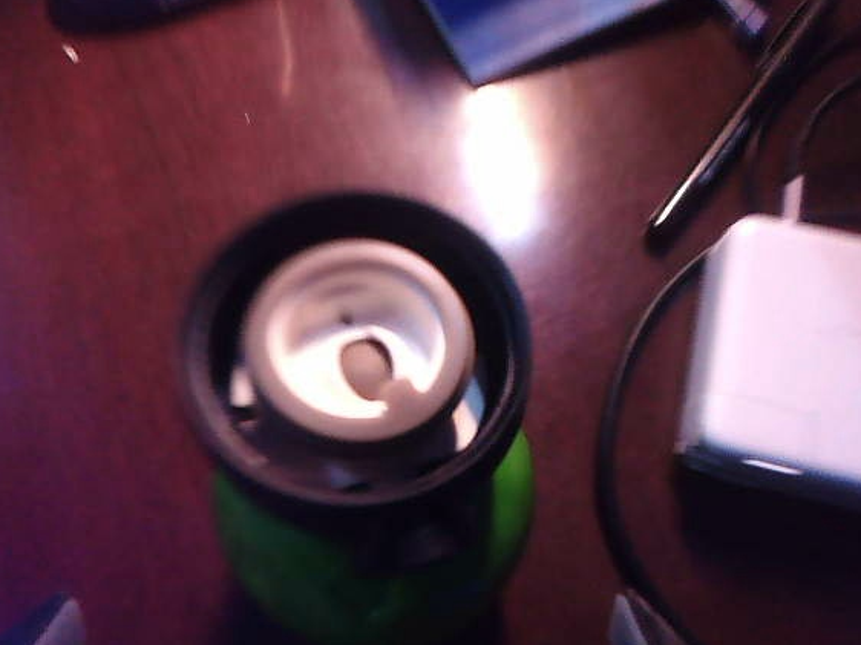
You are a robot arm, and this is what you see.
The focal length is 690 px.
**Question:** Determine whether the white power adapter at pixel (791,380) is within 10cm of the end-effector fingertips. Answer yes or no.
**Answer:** No.

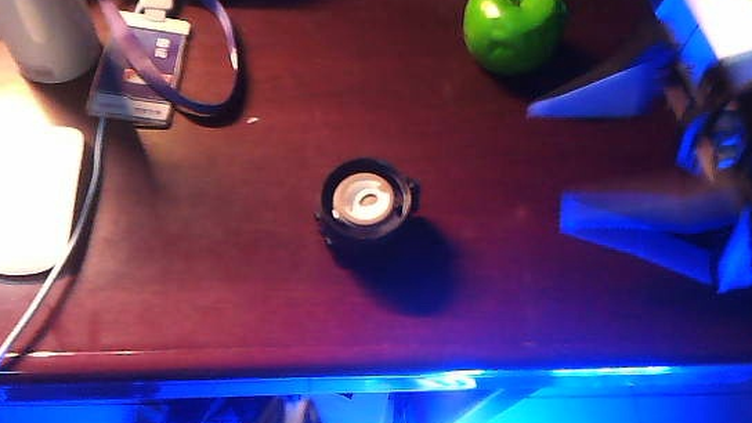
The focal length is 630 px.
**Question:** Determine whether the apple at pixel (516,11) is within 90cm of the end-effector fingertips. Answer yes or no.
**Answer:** Yes.

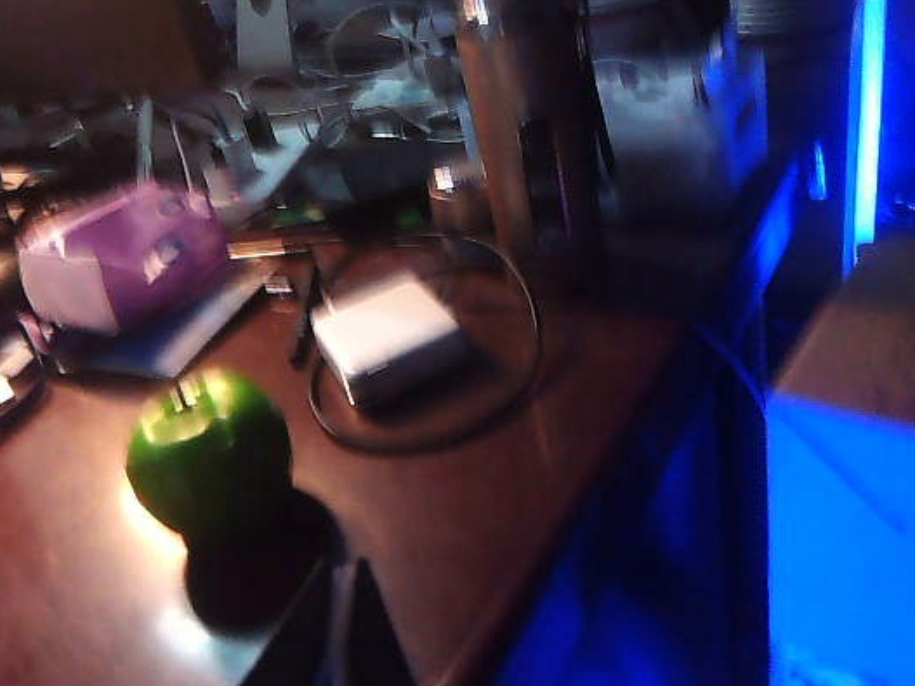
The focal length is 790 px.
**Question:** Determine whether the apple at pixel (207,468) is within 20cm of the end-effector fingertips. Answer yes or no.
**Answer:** No.

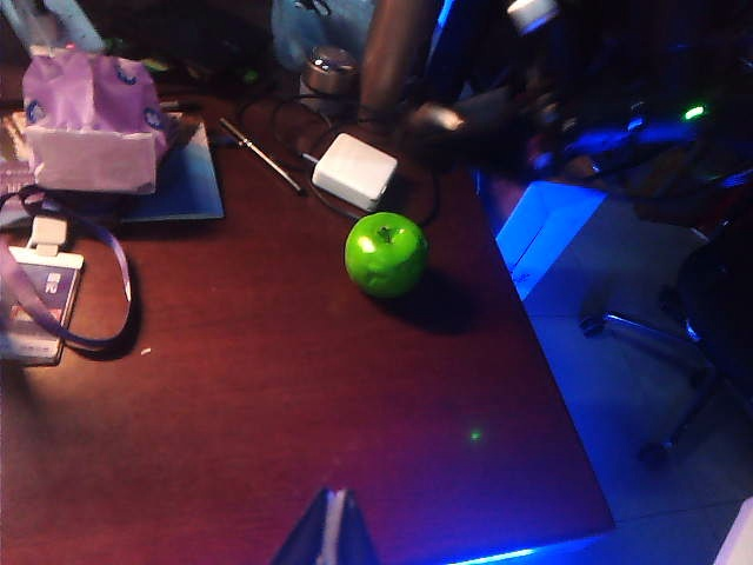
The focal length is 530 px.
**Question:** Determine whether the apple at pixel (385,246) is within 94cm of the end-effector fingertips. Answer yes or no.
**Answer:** Yes.

